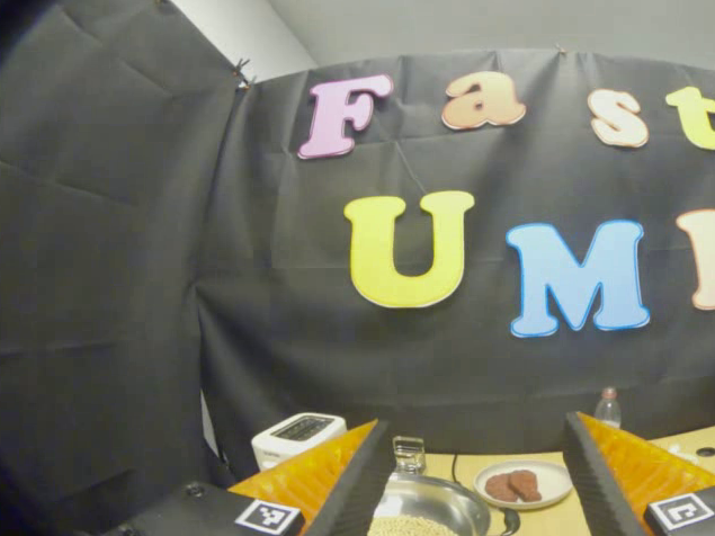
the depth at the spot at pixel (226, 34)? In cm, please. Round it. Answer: Around 155 cm.
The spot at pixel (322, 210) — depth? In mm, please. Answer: Roughly 1050 mm.
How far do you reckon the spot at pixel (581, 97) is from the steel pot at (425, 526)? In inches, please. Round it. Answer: Estimated: 51 in.
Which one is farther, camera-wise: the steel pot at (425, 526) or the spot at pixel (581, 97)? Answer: Farther: the spot at pixel (581, 97)
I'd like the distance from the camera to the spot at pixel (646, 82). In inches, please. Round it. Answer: Looks like 30 in.
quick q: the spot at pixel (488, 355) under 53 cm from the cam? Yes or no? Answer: No.
